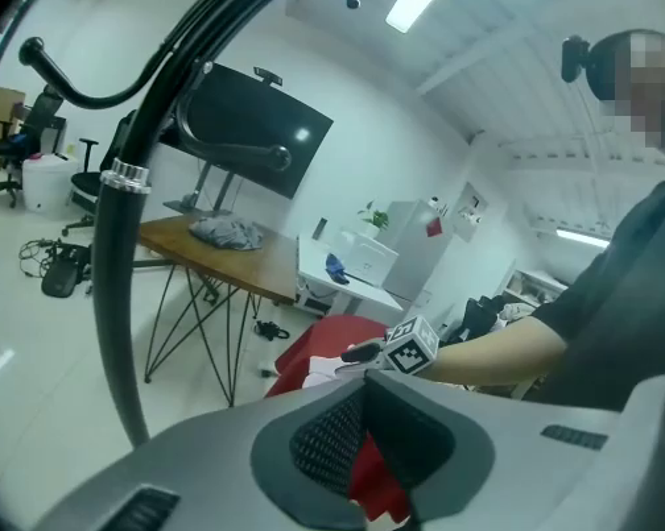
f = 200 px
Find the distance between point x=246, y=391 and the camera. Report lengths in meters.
1.007 m

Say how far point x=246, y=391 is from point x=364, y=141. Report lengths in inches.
88.9 in

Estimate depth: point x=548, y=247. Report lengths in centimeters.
252.4 cm

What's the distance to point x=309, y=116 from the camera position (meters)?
1.320 m

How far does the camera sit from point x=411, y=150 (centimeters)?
187.1 cm

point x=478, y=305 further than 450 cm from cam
no

